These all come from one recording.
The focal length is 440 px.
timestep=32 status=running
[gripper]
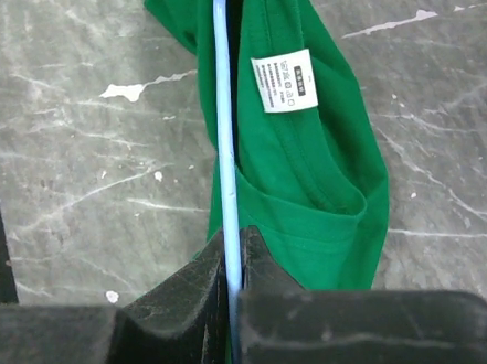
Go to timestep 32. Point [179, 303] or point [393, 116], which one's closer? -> point [179, 303]
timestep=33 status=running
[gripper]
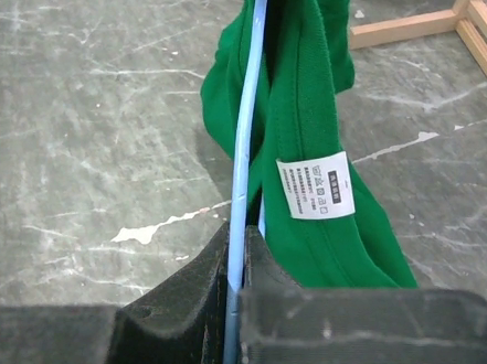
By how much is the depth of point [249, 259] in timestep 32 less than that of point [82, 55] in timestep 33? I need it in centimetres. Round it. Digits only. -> 37
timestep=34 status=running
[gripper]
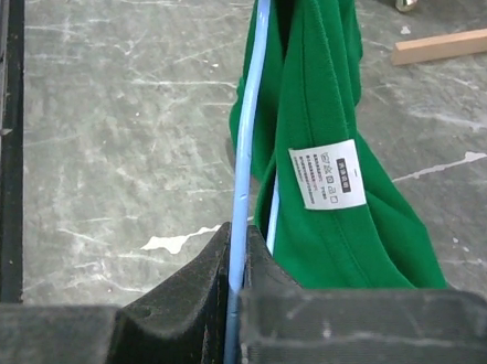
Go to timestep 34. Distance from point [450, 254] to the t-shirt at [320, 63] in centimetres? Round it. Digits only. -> 25
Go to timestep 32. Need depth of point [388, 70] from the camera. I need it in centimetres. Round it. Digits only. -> 40
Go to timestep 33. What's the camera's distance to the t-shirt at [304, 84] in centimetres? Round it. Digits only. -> 17
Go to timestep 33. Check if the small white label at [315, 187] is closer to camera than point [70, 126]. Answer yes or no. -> Yes
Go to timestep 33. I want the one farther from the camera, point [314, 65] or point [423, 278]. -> point [423, 278]
